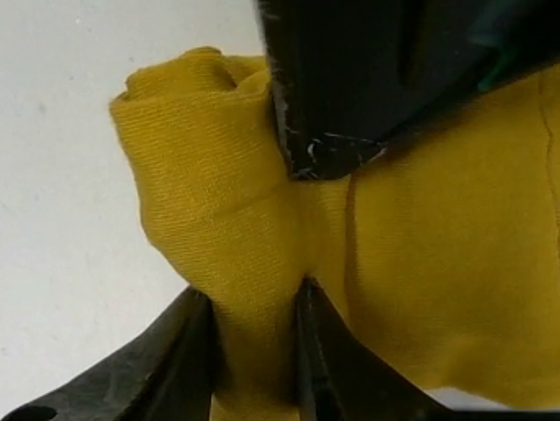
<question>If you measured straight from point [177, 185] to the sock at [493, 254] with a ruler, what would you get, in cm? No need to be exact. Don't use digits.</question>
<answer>Seven centimetres</answer>
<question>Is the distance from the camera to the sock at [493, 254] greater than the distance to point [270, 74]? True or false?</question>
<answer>True</answer>
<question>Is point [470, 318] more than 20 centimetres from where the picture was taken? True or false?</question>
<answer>False</answer>
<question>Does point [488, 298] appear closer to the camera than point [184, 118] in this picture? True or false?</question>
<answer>False</answer>
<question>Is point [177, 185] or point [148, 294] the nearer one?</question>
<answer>Point [177, 185]</answer>
